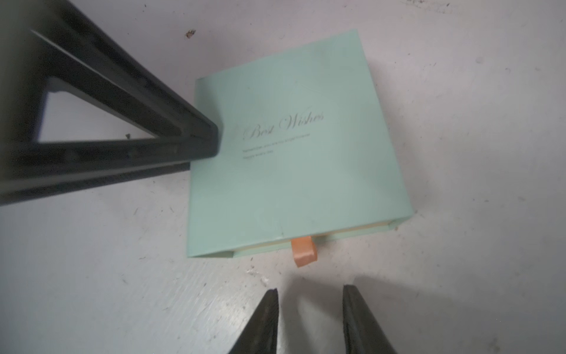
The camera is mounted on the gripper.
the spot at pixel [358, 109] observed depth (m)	0.10
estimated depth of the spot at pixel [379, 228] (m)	0.10
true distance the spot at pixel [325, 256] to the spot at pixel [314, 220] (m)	0.03
